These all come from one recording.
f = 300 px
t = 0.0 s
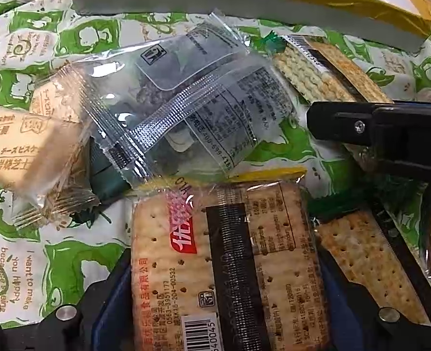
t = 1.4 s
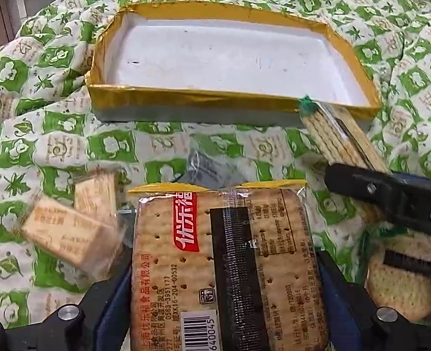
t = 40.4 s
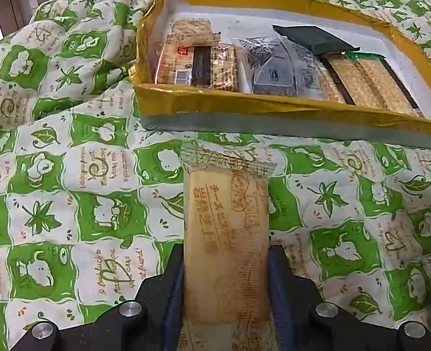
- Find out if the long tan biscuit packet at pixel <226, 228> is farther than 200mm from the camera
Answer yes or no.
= No.
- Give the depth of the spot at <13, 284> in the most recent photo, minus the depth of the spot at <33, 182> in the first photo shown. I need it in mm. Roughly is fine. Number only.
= 31
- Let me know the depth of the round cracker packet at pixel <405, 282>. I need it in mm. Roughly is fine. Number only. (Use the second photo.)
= 189
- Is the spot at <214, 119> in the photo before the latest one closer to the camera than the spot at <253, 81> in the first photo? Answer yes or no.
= No.
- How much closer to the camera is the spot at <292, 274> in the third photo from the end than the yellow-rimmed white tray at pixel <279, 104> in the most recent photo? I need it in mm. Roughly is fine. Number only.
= 92
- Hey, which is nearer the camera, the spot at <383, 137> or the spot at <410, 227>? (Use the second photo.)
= spot at <410, 227>
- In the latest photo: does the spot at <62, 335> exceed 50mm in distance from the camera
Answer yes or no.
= Yes.
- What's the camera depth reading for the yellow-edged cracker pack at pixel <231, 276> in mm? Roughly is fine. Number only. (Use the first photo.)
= 97
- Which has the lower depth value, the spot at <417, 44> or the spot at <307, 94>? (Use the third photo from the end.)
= spot at <307, 94>
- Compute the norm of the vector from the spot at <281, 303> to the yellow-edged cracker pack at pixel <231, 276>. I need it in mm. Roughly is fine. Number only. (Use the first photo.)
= 19
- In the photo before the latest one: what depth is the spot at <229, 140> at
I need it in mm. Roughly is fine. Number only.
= 269
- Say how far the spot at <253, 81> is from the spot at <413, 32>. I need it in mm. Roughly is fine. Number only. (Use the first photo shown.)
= 176
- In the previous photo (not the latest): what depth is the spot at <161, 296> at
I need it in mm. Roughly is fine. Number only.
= 93
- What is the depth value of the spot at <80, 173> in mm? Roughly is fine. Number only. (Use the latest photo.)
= 178
